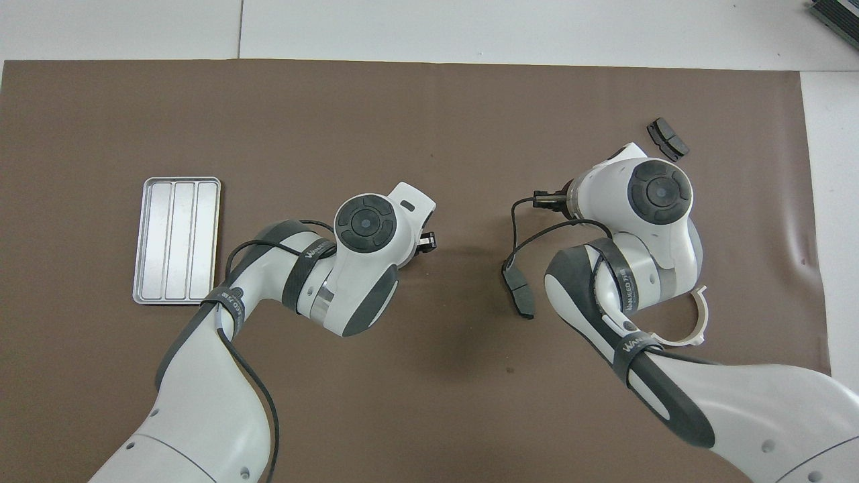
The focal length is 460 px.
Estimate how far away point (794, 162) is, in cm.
90.3
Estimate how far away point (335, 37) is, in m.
0.937
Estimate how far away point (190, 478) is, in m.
0.353
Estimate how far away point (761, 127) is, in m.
0.917
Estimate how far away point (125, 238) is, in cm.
87.1
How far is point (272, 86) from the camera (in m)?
0.924
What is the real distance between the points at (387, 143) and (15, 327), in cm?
77.0
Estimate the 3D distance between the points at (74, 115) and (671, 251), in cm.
109.5
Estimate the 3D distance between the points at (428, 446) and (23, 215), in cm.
88.6
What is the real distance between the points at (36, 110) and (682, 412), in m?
1.211
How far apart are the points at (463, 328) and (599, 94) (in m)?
0.542
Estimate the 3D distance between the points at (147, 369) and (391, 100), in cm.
68.0
